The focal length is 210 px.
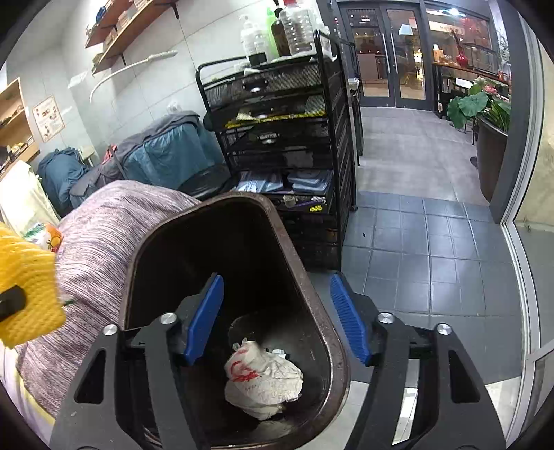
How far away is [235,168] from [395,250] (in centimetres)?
80.4

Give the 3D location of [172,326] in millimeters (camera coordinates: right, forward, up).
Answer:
(-41, 68, -40)

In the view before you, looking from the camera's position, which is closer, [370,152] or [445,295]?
[445,295]

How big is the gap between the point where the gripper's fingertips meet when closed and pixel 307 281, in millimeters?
48

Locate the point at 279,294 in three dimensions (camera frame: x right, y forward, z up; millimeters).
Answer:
(3, 428, -146)

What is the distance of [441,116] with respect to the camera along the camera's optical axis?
2348mm

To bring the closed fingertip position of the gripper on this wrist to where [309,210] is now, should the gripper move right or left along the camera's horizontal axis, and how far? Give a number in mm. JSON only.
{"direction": "right", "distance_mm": 82}

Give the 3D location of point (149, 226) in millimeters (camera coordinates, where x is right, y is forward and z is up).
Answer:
(-208, 301, -4)

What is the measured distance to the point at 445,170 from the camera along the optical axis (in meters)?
1.349

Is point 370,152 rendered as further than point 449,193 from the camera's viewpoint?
Yes

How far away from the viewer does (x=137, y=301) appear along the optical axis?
0.677 feet

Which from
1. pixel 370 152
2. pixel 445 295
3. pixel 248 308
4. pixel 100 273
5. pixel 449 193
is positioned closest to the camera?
pixel 100 273

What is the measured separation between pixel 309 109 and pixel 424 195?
1.180 m

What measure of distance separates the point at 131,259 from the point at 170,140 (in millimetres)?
824

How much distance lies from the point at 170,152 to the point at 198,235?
0.768 meters

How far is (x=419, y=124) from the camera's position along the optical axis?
7.233 feet

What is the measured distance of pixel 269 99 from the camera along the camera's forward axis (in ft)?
1.488

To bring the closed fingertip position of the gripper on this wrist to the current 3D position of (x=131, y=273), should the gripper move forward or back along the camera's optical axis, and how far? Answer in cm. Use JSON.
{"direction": "forward", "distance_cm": 9.0}

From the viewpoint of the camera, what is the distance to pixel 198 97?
3.363 feet

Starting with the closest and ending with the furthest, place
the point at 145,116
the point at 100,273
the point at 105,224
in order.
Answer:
the point at 100,273, the point at 105,224, the point at 145,116

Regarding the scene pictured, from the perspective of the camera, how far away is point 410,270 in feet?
2.656

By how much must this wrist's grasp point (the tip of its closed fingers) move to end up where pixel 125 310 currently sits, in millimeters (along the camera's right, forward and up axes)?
(-171, 49, -60)

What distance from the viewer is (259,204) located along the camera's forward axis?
26.3cm

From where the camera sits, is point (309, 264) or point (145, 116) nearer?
point (309, 264)

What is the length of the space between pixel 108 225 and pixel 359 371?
807 mm

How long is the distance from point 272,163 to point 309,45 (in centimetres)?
35.5

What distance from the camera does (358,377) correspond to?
55.6 cm
